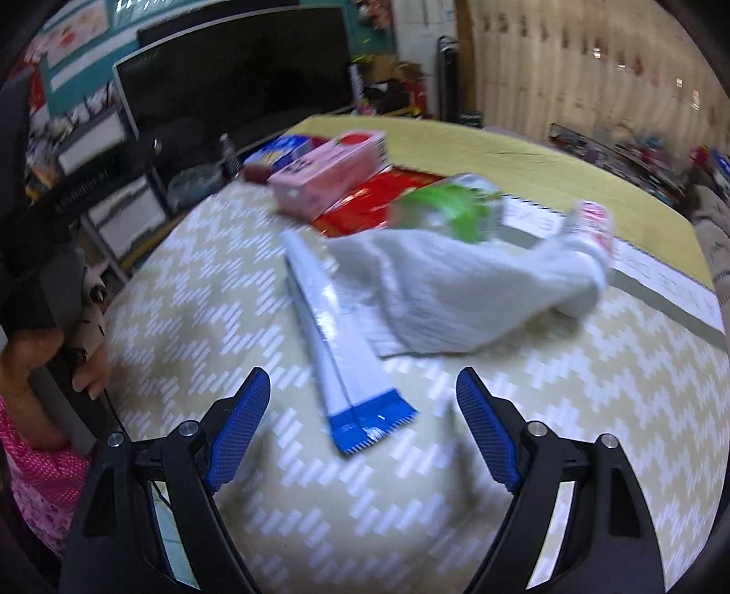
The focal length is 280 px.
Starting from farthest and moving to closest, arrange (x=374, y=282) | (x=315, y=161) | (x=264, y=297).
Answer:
(x=315, y=161) > (x=264, y=297) > (x=374, y=282)

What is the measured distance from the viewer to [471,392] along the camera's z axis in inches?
3.56

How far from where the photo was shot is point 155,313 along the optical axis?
19.4 centimetres

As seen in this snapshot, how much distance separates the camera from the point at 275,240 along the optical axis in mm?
227

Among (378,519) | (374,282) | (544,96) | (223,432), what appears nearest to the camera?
(223,432)

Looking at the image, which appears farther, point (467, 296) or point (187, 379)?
point (187, 379)

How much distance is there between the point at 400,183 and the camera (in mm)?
243

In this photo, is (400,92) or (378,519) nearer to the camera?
(378,519)

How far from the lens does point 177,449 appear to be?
0.062 m

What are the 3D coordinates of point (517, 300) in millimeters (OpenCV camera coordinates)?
(72, 1, 116)

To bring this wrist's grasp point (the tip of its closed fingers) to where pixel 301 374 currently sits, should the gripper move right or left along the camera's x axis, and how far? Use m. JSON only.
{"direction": "left", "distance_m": 0.035}

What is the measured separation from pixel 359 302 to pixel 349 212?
0.322ft

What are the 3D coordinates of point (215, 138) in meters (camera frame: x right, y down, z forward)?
(-0.811, -0.890, 1.207)

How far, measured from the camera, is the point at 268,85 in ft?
4.053

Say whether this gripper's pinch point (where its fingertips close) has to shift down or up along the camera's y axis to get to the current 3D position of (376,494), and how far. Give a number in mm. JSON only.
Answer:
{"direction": "down", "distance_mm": 53}

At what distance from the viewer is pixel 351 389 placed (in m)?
0.129

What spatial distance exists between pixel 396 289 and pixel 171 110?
157.3cm

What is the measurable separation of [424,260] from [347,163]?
15.3 centimetres

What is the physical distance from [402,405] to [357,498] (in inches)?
2.00

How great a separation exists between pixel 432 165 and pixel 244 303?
0.236 metres

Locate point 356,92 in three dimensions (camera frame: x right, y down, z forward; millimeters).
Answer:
(-41, -1433, 1566)

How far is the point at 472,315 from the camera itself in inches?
4.98

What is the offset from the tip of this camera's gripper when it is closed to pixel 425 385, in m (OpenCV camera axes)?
(0.032, 0.008, 0.008)

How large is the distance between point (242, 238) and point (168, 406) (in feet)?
0.521

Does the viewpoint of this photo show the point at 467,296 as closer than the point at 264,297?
Yes

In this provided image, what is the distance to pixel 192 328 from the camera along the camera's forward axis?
7.01 inches

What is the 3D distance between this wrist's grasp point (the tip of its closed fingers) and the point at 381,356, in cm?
2.3
